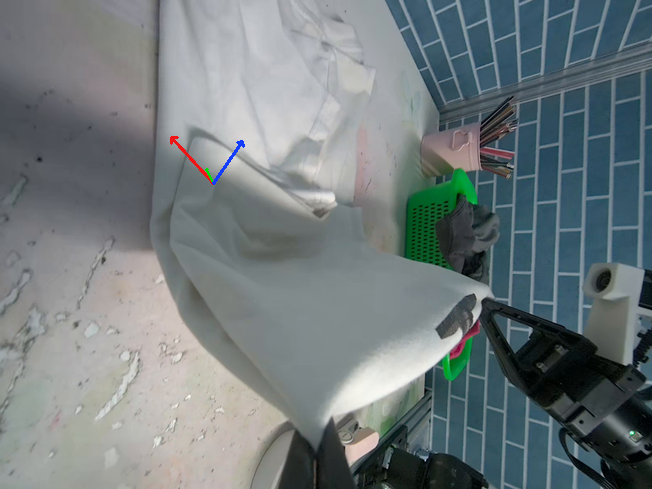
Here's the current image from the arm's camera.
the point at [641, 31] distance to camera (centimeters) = 58.6
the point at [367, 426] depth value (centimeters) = 45.3
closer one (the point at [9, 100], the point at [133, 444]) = point at [9, 100]
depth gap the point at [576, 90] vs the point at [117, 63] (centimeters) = 51.2
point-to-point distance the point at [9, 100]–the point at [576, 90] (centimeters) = 94.6
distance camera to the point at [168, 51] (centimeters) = 19.5
